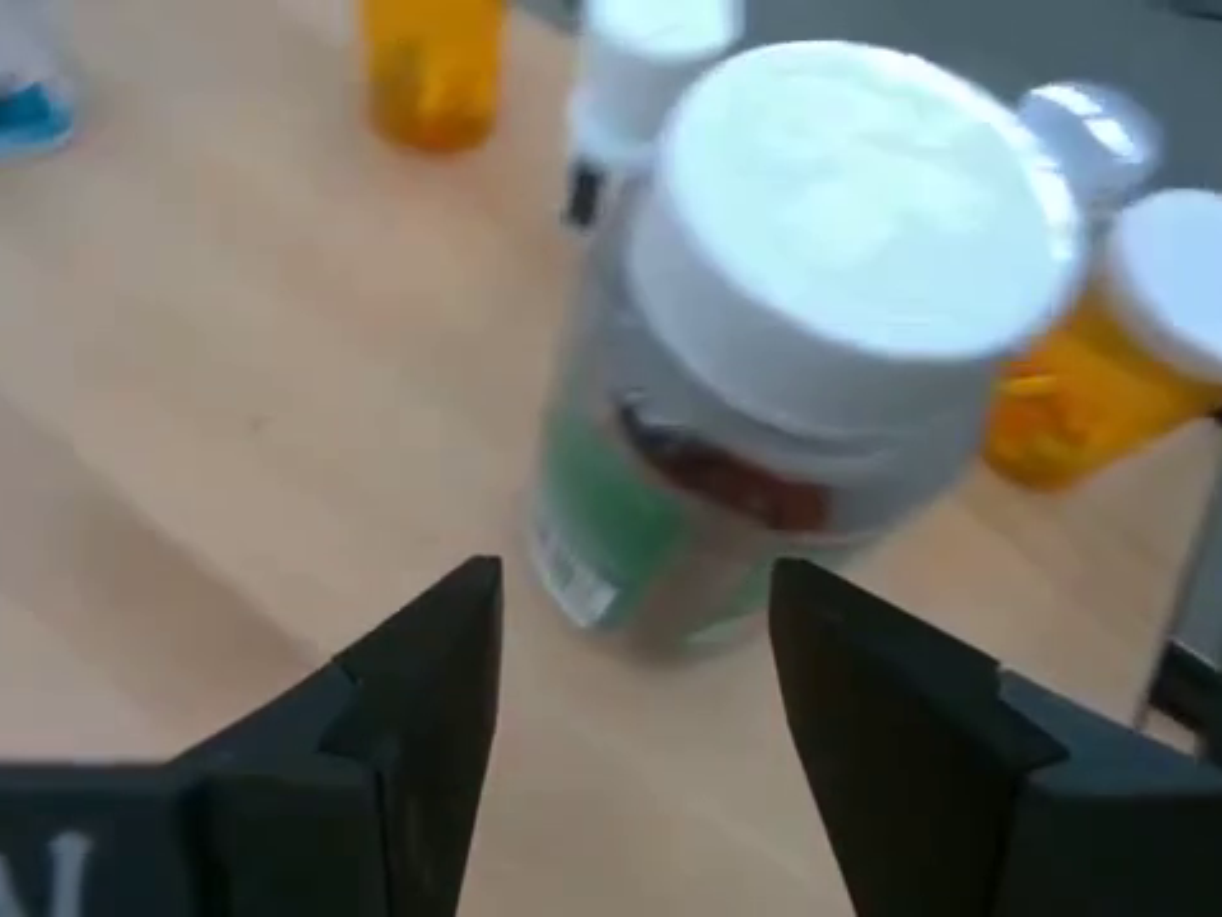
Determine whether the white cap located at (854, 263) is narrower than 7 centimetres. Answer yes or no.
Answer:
Yes
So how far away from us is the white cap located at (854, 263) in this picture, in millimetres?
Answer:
Approximately 85 millimetres
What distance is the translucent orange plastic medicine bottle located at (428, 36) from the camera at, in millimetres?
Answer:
Approximately 214 millimetres
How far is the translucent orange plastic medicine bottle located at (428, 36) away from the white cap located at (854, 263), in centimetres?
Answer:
Approximately 17.0 centimetres
